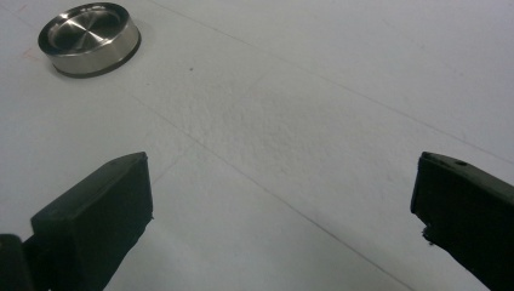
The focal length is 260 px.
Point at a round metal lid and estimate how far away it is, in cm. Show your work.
Pixel: (90, 38)
Edge pixels: (50, 59), (131, 19)
Apparent span = sqrt((131 - 50)^2 + (59 - 19)^2) = 90 px
Physical span: about 6.8 cm
Distance = focal length * physical span / apparent span = 260 * 6.8 / 90 = 19.6 cm
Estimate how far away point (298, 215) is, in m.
0.140
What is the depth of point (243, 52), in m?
0.211
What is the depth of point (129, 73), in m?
0.207
